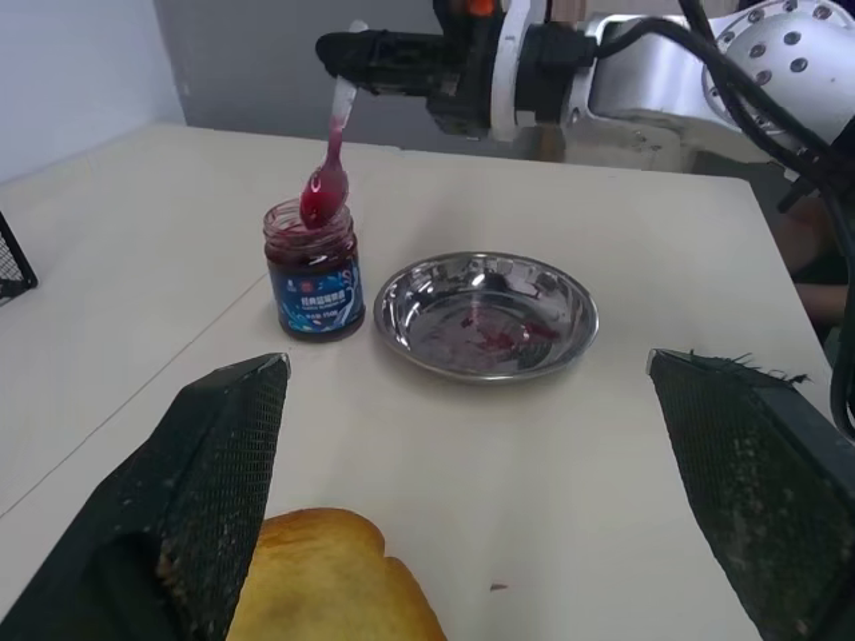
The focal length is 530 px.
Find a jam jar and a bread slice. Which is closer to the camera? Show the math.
Jam jar: pixel (313, 263), depth ≈ 30.3 cm
Bread slice: pixel (322, 581), depth ≈ 19.5 cm
Depths: 19.5 < 30.3
Answer: bread slice
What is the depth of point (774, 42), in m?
0.209
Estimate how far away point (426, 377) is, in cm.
31.2
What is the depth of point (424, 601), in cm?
18.9
